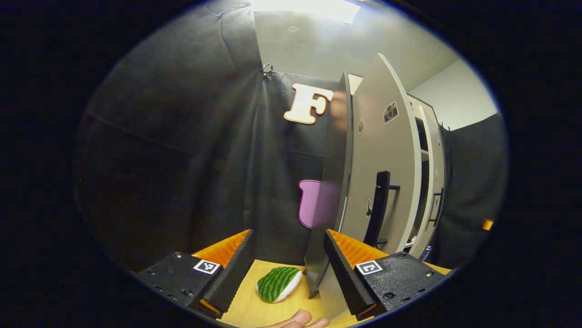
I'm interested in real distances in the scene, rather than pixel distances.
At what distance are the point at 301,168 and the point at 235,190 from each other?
0.33m

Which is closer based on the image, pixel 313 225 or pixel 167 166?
pixel 167 166

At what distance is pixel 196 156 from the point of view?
13.70 inches

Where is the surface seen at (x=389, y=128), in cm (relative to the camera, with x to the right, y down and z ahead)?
(18.6, -8.3, 22.0)

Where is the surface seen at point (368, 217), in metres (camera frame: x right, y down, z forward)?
(0.157, 0.113, 0.248)

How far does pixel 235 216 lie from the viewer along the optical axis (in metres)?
0.57

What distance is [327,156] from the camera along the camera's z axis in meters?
0.62

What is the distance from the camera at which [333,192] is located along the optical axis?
461 mm

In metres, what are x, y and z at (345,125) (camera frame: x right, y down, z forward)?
(0.175, -0.151, 0.421)

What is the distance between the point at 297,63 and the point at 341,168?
142.7 centimetres

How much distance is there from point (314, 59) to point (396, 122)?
5.117 ft

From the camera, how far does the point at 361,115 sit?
35.9 centimetres

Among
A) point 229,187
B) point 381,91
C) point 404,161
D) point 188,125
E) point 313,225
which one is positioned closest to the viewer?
point 404,161

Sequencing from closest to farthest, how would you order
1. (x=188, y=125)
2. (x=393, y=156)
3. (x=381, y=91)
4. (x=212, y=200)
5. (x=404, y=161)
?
(x=404, y=161)
(x=393, y=156)
(x=381, y=91)
(x=188, y=125)
(x=212, y=200)

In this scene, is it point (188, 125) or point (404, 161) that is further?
point (188, 125)

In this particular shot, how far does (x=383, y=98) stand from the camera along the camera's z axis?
0.765 ft

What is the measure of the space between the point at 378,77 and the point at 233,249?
43.7 cm

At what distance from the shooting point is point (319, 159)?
0.71 metres

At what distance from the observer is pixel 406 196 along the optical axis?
0.15 m

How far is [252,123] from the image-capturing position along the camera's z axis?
2.313ft

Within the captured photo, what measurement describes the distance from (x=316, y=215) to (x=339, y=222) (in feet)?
0.89

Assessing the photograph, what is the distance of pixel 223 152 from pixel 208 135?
11.4 centimetres

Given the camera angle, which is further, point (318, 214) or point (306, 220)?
point (306, 220)
